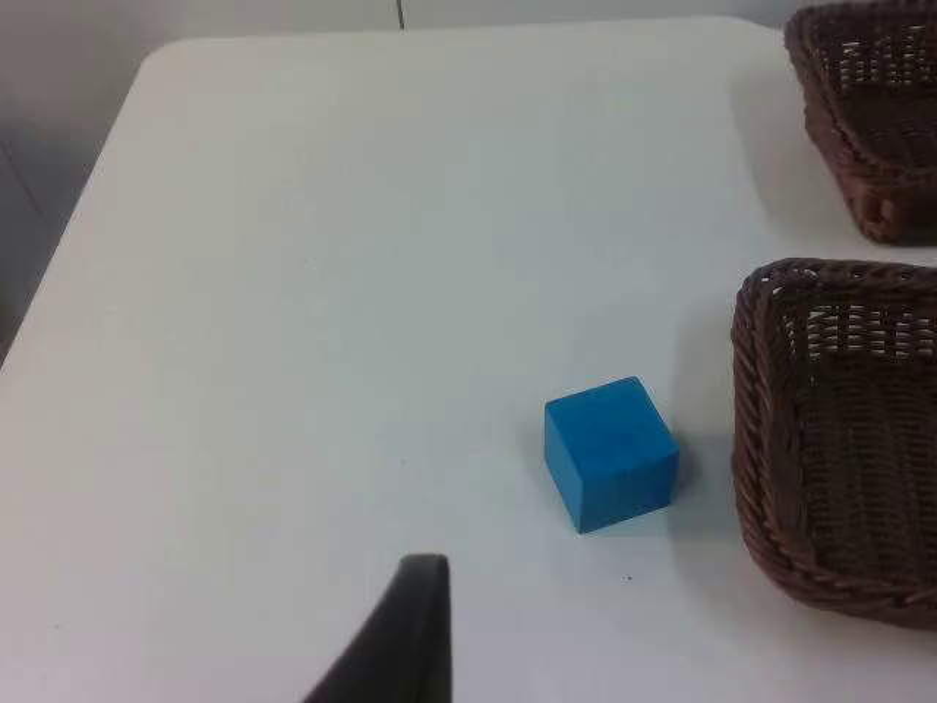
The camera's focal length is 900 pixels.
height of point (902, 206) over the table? 1.8 inches
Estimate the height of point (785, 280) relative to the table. 2.4 inches
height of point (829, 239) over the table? 0.0 inches
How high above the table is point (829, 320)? 1.5 inches
